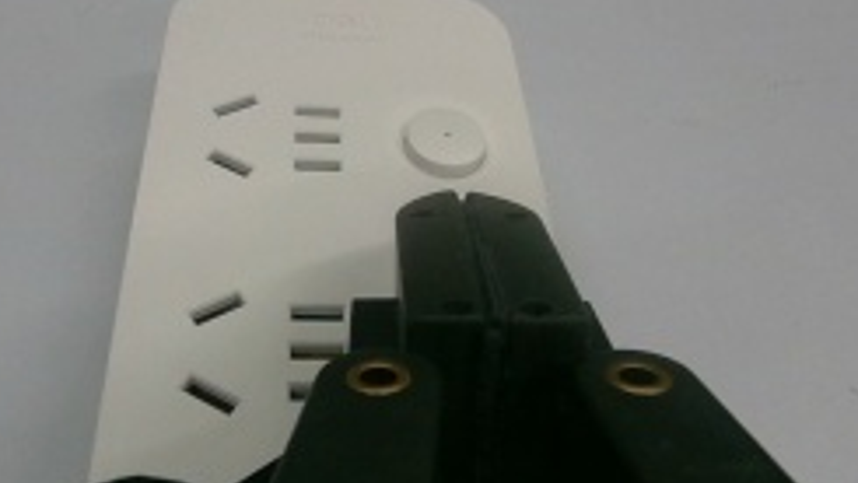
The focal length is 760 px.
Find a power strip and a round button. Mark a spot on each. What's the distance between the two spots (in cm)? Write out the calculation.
Power strip: pixel (243, 246), depth ≈ 11.5 cm
Round button: pixel (446, 145), depth ≈ 13.0 cm
Gap across the image ≈ 3.6 cm
Depth gap = 13.0 - 11.5 = 1.5 cm
Total distance = √(gap across the image² + depth gap²) = √(3.6² + 1.5²) = 3.9 cm
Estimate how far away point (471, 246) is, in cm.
9.5
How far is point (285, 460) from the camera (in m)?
0.065
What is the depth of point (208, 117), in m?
0.130
